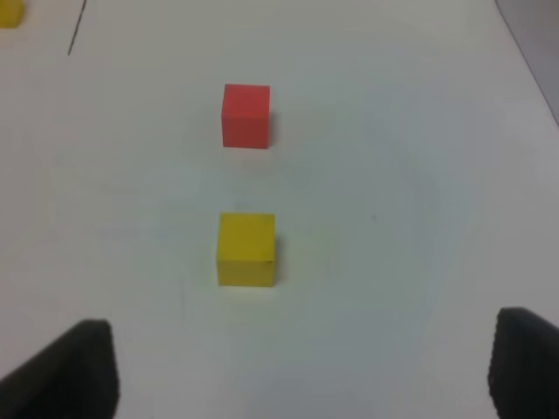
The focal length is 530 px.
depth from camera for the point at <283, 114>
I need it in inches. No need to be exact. 20 in
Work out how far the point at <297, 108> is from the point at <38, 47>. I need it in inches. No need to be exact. 11 in
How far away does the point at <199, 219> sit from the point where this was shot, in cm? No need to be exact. 43 cm
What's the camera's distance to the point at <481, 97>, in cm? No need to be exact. 54 cm
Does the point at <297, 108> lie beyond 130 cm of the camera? no
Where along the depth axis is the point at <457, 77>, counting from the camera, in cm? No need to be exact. 56 cm
